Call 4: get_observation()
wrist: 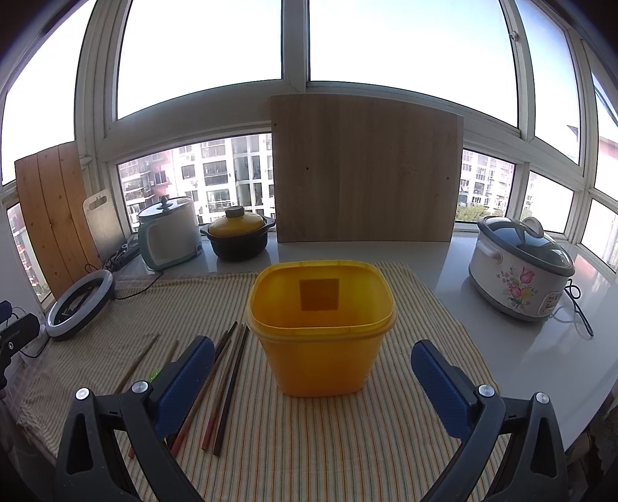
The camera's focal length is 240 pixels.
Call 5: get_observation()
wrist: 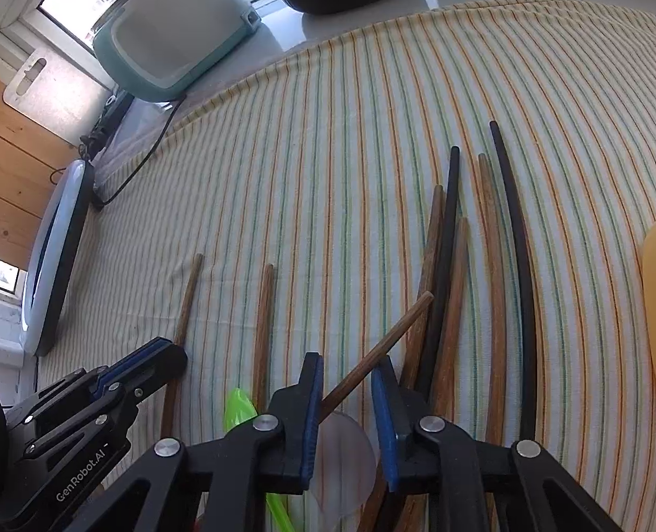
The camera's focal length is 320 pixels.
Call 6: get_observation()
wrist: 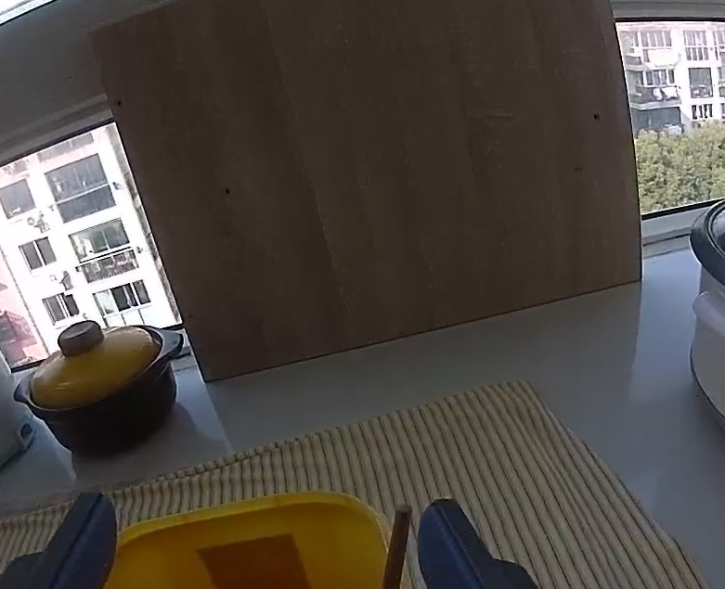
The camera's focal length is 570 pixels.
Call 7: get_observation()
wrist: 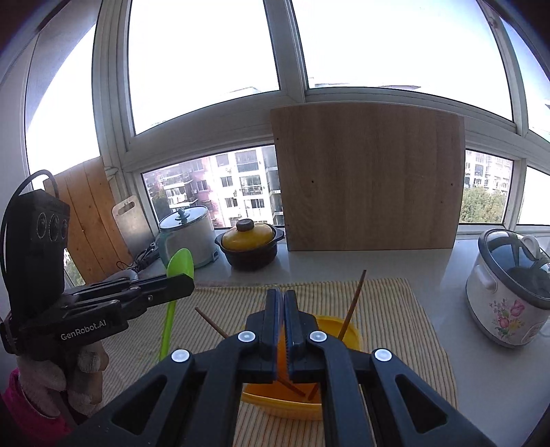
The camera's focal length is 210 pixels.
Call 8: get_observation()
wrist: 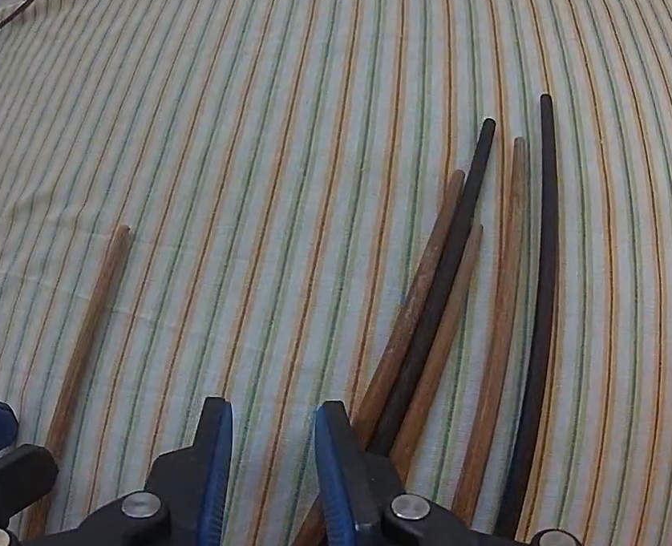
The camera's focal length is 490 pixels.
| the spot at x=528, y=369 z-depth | 13.0 cm |
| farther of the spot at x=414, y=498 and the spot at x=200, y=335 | the spot at x=200, y=335 |
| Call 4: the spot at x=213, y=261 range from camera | 58.1 cm |
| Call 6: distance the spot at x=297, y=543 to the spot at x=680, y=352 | 44.8 cm |
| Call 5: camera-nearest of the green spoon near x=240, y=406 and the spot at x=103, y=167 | the green spoon near x=240, y=406 |
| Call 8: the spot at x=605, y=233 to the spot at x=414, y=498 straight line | 10.7 cm |
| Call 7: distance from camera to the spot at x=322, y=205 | 55.3 cm |
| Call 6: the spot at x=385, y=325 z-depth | 63.4 cm |
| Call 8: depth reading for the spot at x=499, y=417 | 12.8 cm |
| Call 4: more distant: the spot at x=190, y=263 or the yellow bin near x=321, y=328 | the spot at x=190, y=263 |
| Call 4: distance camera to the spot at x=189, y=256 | 58.5 cm |
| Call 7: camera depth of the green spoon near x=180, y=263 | 16.2 cm |
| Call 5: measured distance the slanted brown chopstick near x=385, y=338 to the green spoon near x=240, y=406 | 7.9 cm |
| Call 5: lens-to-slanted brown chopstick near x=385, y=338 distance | 11.8 cm |
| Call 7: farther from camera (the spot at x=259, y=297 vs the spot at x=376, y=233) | the spot at x=376, y=233 |
